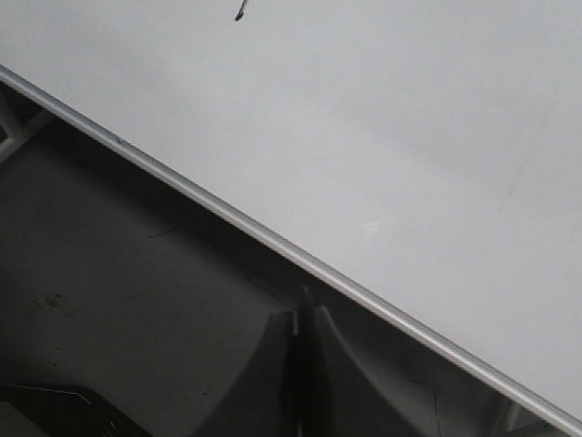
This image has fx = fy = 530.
I'd like to know which is nearer the camera: the spot at pixel (356,73) or the spot at pixel (98,195).
[1] the spot at pixel (98,195)
[2] the spot at pixel (356,73)
-> [2]
I'd like to know which is nearer the camera: the spot at pixel (22,144) or the spot at pixel (275,247).
[1] the spot at pixel (275,247)
[2] the spot at pixel (22,144)
-> [1]
Estimate the distance from the camera to the spot at pixel (105,315).
[1] 75 centimeters
[2] 118 centimeters
-> [2]
What distance separates the spot at pixel (100,341) from the spot at pixel (147,221)?
[1] 30 centimeters
[2] 17 centimeters
[3] 10 centimeters
-> [1]
Camera-to-spot at pixel (147,221) range?
[1] 54 centimeters
[2] 201 centimeters
[3] 130 centimeters
[4] 84 centimeters
-> [3]
Quick sanity check: the spot at pixel (100,341) more than 78 centimeters out from the camera?
[1] Yes
[2] No
-> [1]
